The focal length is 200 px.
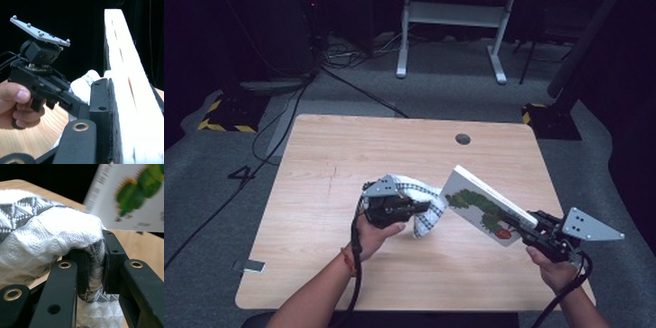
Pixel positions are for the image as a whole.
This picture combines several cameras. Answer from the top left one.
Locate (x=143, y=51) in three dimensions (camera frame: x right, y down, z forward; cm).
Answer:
(51.9, -26.1, 159.7)

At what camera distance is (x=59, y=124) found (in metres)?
0.466

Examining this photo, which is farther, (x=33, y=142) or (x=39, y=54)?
(x=33, y=142)

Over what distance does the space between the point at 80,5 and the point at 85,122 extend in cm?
139.0

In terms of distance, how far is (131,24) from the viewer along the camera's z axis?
1.524 m

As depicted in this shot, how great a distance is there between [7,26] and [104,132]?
1210 millimetres

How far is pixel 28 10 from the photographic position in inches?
46.99

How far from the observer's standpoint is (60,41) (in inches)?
11.94

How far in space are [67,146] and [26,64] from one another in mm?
257

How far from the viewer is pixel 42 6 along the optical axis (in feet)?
4.033

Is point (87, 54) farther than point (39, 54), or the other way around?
point (87, 54)

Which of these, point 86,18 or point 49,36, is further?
point 86,18

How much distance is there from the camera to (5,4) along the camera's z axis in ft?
3.700

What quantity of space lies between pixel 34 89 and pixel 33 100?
0.018 metres

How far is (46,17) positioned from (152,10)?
82.7 cm

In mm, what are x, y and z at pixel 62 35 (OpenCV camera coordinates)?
(-126, -314, 1343)

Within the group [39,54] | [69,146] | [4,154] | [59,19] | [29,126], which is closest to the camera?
[69,146]

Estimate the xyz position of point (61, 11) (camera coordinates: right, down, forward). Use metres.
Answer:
(-0.128, -0.463, 1.298)

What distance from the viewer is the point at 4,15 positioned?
3.735 ft

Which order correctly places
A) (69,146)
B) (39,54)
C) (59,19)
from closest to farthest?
(69,146)
(39,54)
(59,19)

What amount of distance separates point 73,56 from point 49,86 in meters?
1.168

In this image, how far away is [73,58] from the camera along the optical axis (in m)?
1.428

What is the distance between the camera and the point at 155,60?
1.665 metres
